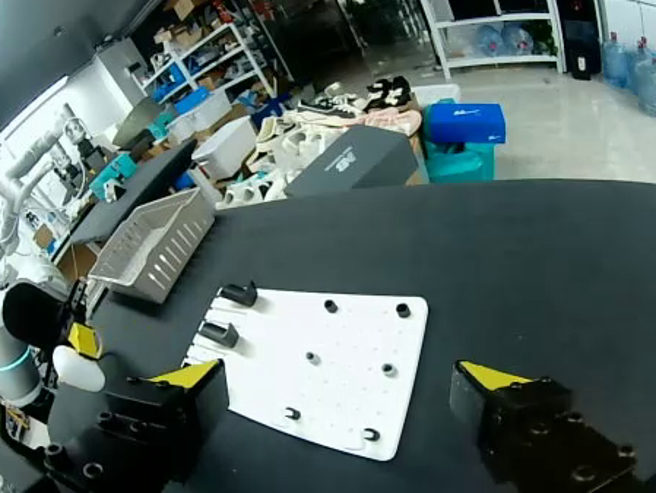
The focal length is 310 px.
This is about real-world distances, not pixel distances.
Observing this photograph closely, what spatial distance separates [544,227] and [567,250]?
0.136 ft

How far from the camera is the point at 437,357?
25.0 centimetres

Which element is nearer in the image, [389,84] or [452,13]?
[389,84]

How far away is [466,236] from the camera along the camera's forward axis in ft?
1.065

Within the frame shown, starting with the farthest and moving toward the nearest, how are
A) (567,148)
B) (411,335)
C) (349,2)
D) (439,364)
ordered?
(349,2), (567,148), (411,335), (439,364)

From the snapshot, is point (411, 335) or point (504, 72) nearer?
point (411, 335)

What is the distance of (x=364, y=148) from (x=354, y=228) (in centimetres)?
47.0

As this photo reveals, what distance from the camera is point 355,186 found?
2.414 ft

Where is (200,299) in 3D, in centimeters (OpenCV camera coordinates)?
(-20.4, 8.3, 46.0)

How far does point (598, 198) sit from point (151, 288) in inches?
27.47

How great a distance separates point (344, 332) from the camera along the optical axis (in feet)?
0.989

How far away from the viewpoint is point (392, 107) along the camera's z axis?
43.48 inches

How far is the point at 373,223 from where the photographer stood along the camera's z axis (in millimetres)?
407

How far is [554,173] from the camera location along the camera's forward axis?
1.253 metres

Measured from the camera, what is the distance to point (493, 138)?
1084 mm

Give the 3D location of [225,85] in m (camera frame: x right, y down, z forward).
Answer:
(-1.225, -1.904, 3.158)

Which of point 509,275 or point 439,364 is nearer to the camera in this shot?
point 439,364

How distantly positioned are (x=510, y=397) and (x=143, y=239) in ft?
2.964

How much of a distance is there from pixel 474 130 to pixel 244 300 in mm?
1143

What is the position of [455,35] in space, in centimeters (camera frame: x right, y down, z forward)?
(118.5, -202.4, 225.5)

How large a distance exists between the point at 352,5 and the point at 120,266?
170.25 inches

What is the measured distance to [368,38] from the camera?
3.605 metres

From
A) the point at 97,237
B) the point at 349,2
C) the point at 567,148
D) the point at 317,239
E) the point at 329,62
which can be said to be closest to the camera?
the point at 317,239
